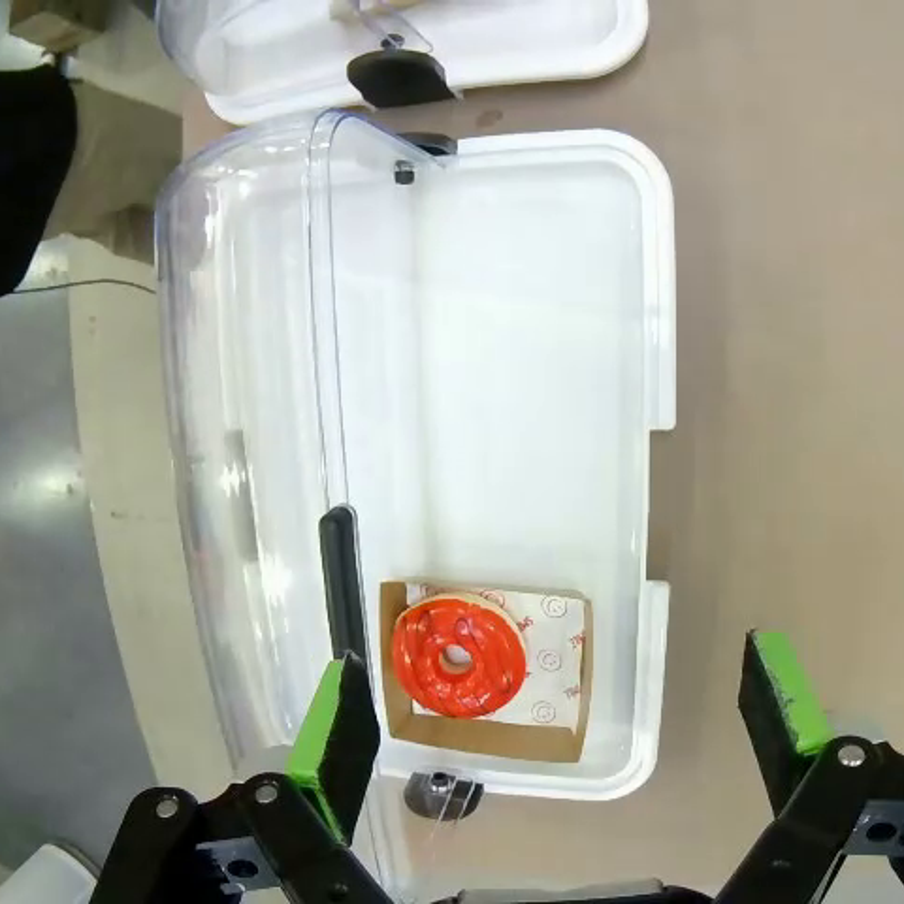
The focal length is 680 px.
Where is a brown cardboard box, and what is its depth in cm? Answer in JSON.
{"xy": [477, 735], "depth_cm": 46.8}
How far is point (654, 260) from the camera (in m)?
0.375
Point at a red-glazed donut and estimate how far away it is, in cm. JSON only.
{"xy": [464, 692], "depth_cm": 44.9}
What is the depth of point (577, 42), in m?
0.362
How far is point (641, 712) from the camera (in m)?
0.439
